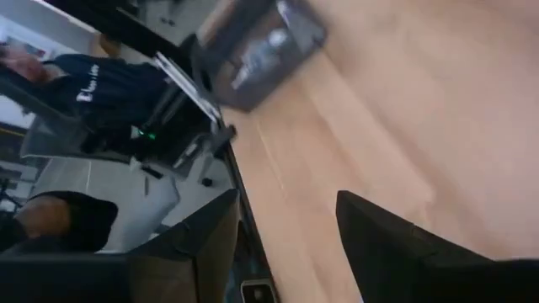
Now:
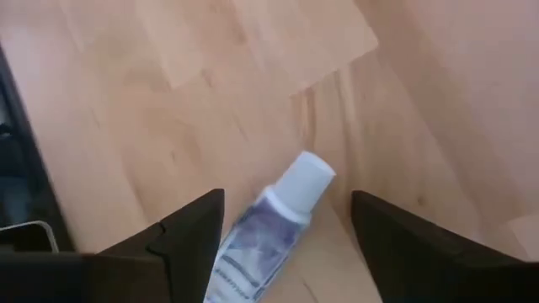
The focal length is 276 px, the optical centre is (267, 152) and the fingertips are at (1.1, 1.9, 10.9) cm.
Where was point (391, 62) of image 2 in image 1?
[443, 207]
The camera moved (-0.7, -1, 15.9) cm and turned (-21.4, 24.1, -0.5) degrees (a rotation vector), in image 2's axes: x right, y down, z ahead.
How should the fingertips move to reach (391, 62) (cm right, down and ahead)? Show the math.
Same point in image 1: (443, 207)
Lens distortion: small
Without the rotation = (443, 207) rotated by (21.4, -24.1, 0.5) degrees = (307, 102)
Disparity in x = 307 - 391 = -84 px
Pixels from centre = 307 - 267 = 40 px
Depth = (focal length * move right - pixels from centre * move ahead) / disparity = (276 * (-0.7) - 40 * 15.9) / (-84) = (-193.2 - 636) / (-84) = -829.2 / (-84) = 9.9 cm
Right of the camera = (x - centre x) * depth / focal length = (391 - 267) * 9.9 / 276 = 4.4 cm
Down from the camera = (y - centre y) * depth / focal length = (62 - 152) * 9.9 / 276 = -3.2 cm
From the fingertips = (right, down, depth) - fingertips = (4.4, -3.2, 9.9) - (1.1, 1.9, 10.9) = (3.3, -5.1, -1.0) cm
Would the fingertips close on that exact spot? no
